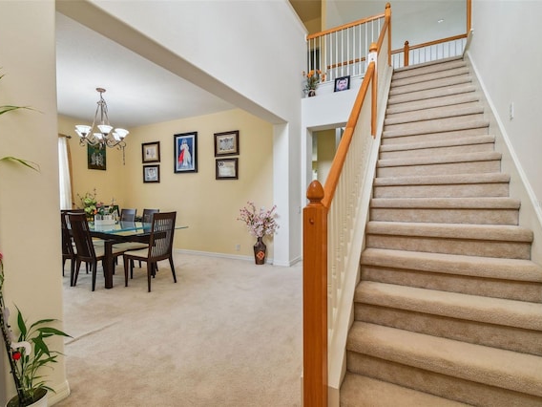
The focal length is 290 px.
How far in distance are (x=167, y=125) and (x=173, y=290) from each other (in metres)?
3.76

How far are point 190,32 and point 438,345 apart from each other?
9.50 feet

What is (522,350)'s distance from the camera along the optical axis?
1.53m

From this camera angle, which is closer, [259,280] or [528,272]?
[528,272]

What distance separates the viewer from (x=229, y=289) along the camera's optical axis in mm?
3519

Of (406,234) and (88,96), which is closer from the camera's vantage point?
(406,234)

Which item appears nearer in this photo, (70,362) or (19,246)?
(19,246)

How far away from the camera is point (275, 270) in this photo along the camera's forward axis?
170 inches

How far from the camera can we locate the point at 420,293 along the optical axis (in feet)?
5.86

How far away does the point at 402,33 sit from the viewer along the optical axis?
6793 millimetres

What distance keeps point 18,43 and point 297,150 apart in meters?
3.70

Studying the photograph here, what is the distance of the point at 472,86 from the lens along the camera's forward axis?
11.1ft

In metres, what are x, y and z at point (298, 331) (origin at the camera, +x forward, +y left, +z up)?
(2.44, -0.23, -1.07)

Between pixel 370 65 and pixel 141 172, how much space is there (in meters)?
5.18

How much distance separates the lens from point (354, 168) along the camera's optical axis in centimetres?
219

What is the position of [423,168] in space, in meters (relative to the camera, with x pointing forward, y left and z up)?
(2.70, -1.40, 0.32)

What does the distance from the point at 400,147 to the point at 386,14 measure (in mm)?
2420

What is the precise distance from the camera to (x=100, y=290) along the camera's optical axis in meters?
3.42

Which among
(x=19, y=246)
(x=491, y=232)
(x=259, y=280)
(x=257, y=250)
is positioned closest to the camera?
(x=19, y=246)

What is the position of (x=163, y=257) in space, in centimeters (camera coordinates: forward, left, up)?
(369, 139, -70)

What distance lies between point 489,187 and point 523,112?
572mm

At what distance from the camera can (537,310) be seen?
1.56 m

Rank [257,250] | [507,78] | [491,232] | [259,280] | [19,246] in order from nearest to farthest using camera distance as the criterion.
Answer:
[19,246] → [491,232] → [507,78] → [259,280] → [257,250]
